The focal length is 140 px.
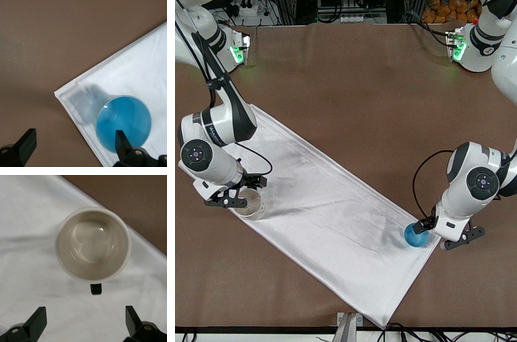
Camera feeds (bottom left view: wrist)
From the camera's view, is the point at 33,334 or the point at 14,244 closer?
the point at 33,334

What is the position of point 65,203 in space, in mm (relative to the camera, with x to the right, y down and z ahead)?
(-31, -93, 231)

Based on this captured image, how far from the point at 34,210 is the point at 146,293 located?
0.839 feet

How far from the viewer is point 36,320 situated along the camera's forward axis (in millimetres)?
128

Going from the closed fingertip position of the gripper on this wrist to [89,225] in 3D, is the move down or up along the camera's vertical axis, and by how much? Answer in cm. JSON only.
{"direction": "up", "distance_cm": 11.7}

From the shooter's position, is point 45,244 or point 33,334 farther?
point 45,244

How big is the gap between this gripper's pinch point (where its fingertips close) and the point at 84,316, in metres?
0.121

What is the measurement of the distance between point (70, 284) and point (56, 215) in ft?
0.418

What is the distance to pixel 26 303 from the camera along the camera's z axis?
0.274 metres

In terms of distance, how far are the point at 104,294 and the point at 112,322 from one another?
0.212 feet

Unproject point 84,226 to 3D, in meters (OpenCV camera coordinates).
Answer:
(0.001, -0.055, 0.232)

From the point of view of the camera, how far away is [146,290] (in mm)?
253

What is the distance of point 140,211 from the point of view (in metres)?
0.231

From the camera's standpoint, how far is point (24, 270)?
10.26 inches

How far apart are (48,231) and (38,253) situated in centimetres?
4.6

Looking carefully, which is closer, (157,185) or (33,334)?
(33,334)

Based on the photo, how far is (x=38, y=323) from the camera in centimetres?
13.1

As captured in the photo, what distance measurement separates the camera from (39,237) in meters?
0.247

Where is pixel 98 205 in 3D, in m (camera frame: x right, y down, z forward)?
(0.025, -0.091, 0.228)

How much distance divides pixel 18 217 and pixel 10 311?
18.3cm

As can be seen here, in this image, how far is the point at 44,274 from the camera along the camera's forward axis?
0.260 m

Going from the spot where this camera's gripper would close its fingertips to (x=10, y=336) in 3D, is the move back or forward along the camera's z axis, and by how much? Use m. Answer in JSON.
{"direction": "back", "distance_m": 0.063}

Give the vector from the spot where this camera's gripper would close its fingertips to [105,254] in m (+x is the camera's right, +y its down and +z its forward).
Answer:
(0.036, -0.068, 0.076)

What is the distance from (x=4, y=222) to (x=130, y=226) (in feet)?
0.723

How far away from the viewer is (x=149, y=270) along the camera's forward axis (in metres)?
0.244
